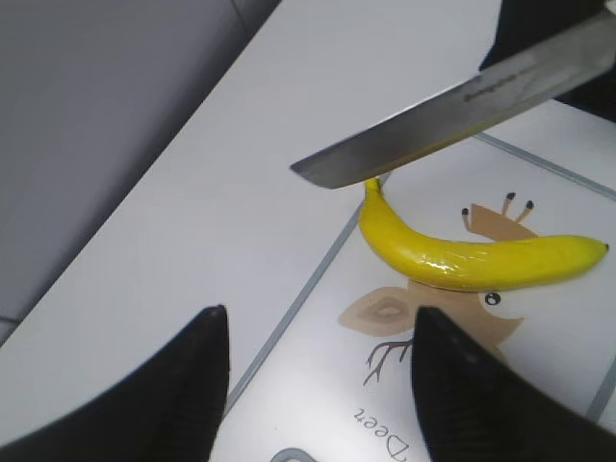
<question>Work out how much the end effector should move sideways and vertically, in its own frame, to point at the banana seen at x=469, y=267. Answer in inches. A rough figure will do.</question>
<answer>4 inches to the right, 3 inches down</answer>
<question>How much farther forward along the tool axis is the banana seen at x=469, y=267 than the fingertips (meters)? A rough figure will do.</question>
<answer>Approximately 0.21 meters</answer>
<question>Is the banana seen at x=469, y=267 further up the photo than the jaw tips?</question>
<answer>Yes</answer>
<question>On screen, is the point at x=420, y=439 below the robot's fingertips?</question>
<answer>Yes</answer>
